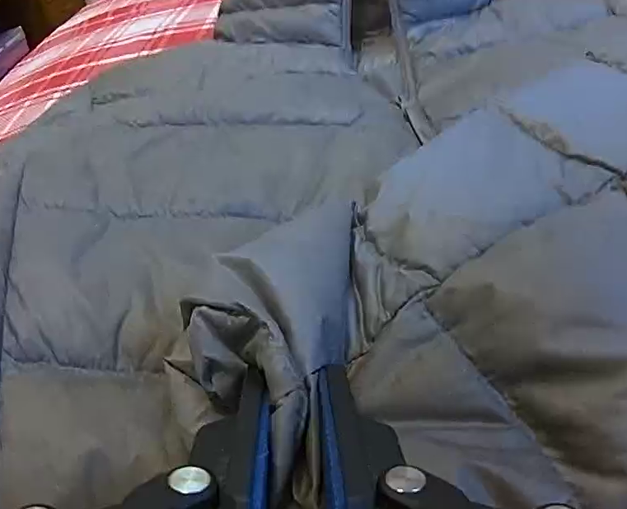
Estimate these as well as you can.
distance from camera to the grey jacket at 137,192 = 8 inches
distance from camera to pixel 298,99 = 10 inches
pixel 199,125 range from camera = 9 inches
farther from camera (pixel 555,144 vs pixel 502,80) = pixel 502,80
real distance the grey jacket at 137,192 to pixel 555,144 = 6 inches
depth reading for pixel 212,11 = 19 inches
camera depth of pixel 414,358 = 5 inches
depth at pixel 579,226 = 5 inches
